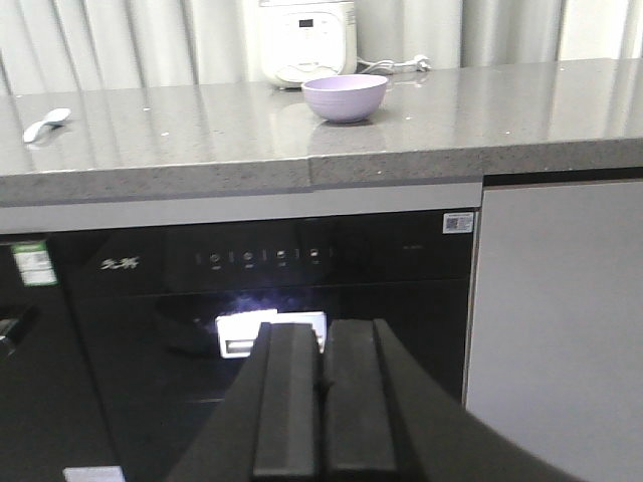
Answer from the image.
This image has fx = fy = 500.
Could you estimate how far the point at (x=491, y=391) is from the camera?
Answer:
about 0.800 m
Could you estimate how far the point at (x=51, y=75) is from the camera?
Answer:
about 1.240 m
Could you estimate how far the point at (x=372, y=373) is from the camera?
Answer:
about 0.095 m
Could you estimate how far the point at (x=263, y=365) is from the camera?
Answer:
about 0.096 m
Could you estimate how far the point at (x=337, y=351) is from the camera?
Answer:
about 0.101 m
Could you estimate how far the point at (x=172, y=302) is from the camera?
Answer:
about 0.745 m
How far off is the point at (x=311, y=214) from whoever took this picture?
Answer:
about 0.682 m
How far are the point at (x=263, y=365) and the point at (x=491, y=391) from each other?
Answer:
about 0.796 m
